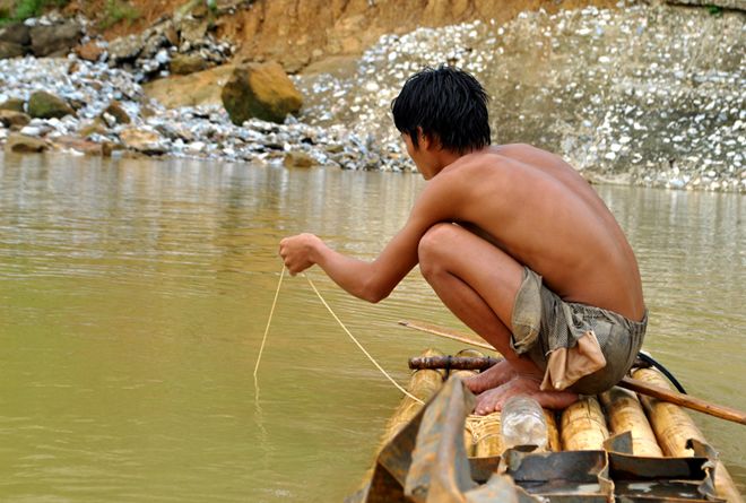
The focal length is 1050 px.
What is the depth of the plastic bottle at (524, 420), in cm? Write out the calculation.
Edge pixels: (523, 396), (523, 446)
Real span ≈ 14.0 cm
Span in the image = 446 - 396 = 50 px
Depth = focal length · real span / span in the image = 1050 · 14.0 / 50 = 294.0 cm
